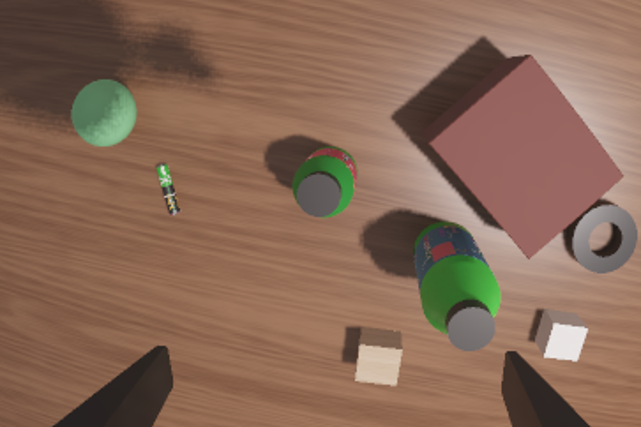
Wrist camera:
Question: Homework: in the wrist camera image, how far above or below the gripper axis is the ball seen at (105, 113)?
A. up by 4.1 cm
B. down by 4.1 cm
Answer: A

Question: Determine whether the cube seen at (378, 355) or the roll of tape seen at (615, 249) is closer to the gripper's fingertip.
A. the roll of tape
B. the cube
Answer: B

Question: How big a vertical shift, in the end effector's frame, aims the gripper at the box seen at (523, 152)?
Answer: Up by 1.0 cm

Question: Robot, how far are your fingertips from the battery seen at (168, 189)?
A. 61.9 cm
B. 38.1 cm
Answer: B

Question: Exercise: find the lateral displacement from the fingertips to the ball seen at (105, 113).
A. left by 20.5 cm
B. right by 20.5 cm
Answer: A

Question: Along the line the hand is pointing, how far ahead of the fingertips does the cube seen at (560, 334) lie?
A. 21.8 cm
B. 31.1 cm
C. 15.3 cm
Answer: B

